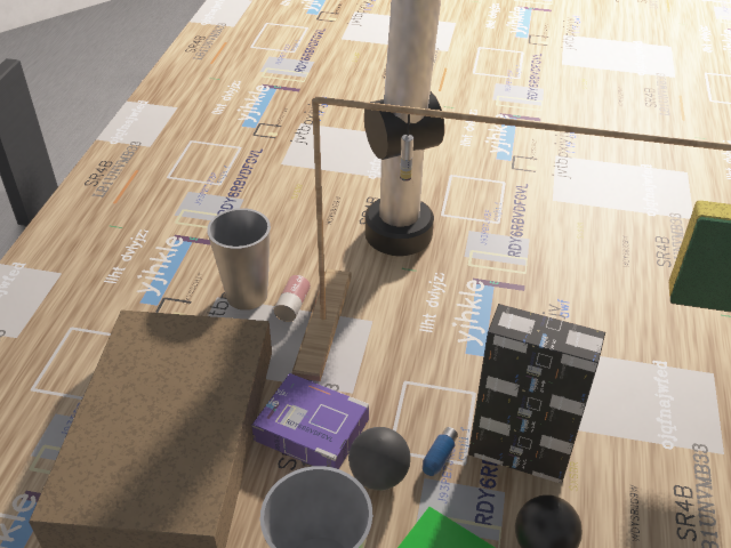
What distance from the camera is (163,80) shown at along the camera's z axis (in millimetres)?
1303

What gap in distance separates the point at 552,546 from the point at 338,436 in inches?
8.52

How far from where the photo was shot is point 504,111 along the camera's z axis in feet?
4.101

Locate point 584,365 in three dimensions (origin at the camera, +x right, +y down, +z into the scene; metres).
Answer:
(0.175, 0.074, 0.667)

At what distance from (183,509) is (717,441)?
0.511m

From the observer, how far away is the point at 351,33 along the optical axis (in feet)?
4.670

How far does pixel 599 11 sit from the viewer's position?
1497 millimetres

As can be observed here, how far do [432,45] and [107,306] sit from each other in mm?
455

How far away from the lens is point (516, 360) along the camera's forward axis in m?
0.691

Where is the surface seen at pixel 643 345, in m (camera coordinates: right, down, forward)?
(0.303, 0.078, 0.906)

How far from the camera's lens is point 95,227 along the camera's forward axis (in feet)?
3.421

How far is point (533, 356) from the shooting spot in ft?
2.235

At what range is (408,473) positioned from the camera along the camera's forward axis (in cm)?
78.5

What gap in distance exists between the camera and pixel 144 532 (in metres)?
0.688

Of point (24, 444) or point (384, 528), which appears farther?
point (24, 444)

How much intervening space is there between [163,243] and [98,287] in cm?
9.7

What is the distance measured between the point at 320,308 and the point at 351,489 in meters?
0.264

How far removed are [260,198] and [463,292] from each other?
11.93 inches

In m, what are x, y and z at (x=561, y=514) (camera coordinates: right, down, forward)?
(0.163, 0.200, 0.691)
